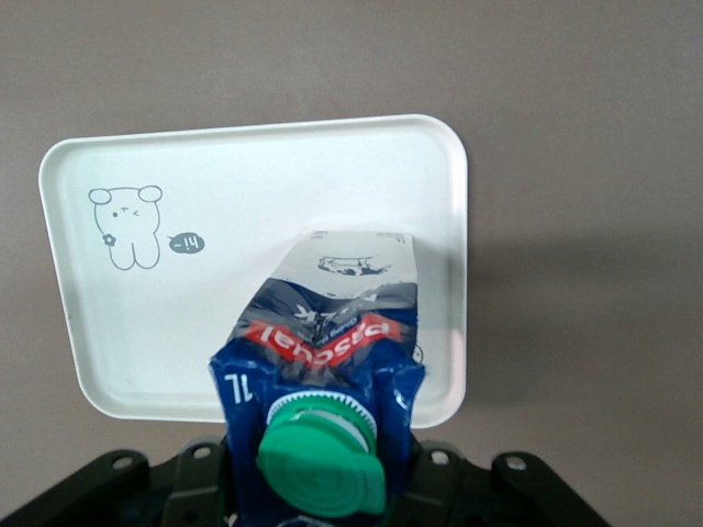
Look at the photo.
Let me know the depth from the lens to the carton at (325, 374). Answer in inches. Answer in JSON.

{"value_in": 4.5}

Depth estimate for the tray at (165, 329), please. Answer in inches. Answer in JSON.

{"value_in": 13.0}

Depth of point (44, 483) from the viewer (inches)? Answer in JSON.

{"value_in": 15.0}

